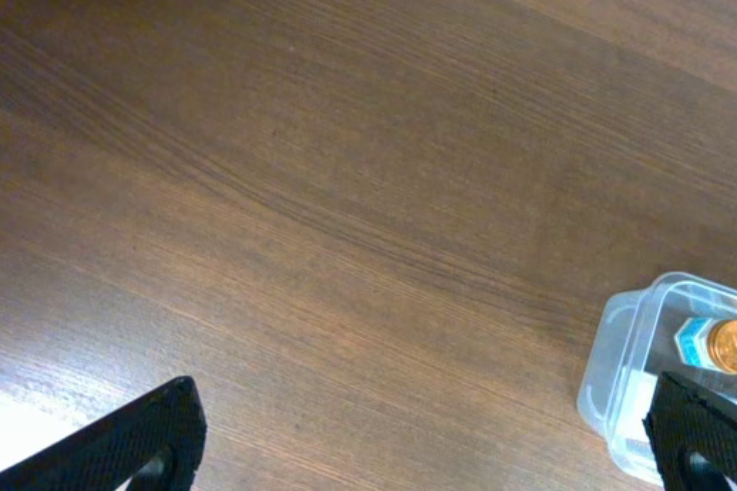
- fingertips → the gold-lidded jar: 33.5 cm
